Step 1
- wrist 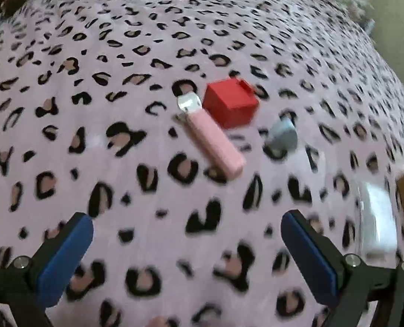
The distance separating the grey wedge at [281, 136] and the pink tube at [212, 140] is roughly 3.4 inches.
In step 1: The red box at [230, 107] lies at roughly 9.7 inches from the camera.
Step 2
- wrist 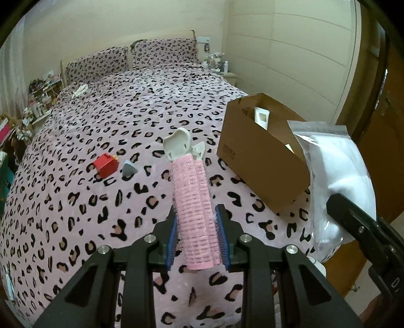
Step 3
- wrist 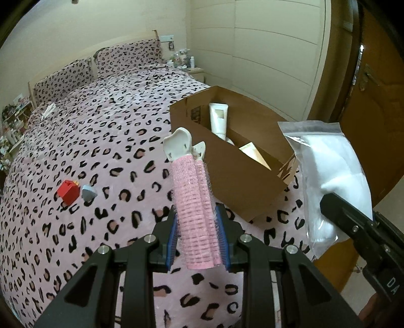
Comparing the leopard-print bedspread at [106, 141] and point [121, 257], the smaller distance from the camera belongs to point [121, 257].
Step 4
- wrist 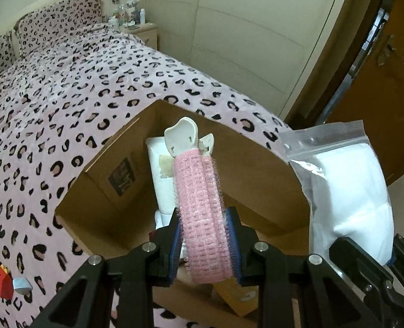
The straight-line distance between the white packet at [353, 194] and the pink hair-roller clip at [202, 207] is 3.5 inches.
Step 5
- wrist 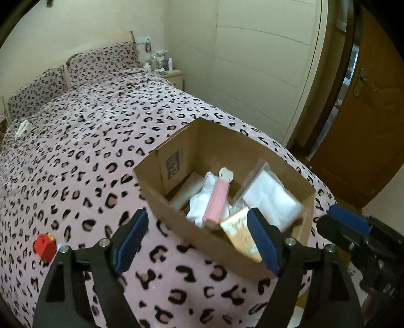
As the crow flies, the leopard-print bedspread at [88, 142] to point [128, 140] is 7.1 inches.
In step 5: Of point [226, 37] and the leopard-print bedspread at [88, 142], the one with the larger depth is point [226, 37].
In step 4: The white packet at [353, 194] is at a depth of 3.0 inches.
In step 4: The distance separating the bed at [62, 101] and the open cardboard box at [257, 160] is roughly 21.6 inches.
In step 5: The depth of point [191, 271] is 9.6 inches.
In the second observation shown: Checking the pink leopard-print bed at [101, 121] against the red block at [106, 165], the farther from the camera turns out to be the pink leopard-print bed.
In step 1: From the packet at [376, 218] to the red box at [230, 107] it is 9.1 inches.
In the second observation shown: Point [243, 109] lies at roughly 13.6 inches from the camera.
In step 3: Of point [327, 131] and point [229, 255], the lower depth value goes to point [229, 255].
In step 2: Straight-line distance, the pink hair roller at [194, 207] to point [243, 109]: 12.5 inches.
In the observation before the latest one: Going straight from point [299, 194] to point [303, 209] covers 1.0 inches.
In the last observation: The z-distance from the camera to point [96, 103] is 26.7 inches.
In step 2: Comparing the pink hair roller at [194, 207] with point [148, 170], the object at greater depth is point [148, 170].
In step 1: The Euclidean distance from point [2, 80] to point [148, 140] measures 11.0 inches.
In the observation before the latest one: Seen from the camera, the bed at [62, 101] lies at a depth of 15.6 inches.
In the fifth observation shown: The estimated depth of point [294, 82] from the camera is 27.1 inches.
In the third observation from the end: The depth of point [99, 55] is 39.9 inches.
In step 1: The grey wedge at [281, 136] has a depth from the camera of 10.1 inches.
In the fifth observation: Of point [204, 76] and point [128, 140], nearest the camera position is point [128, 140].
